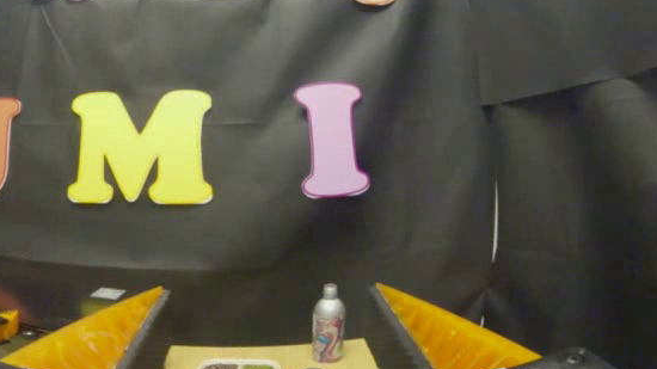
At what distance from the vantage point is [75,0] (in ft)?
2.472

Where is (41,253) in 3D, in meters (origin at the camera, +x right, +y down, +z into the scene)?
(-0.693, 0.221, 0.751)

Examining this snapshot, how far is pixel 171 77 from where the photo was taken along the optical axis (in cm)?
84.7

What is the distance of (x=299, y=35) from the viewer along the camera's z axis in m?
0.912

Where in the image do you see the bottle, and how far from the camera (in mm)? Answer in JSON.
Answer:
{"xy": [327, 323], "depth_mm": 717}

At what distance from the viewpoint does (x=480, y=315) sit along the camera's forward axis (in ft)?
3.561

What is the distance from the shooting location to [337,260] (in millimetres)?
957

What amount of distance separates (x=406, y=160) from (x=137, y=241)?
2.323 ft

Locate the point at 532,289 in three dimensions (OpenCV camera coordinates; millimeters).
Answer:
(552, 326, 894)

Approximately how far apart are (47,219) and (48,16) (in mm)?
618

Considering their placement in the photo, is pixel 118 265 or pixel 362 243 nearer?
pixel 118 265

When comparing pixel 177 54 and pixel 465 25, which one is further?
pixel 465 25

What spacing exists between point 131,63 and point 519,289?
48.00 inches

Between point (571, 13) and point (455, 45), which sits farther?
point (455, 45)

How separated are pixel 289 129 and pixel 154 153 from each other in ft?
1.073

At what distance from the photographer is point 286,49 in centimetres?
90.6

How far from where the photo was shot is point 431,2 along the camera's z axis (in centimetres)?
102.0

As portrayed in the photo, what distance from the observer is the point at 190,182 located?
2.804 feet
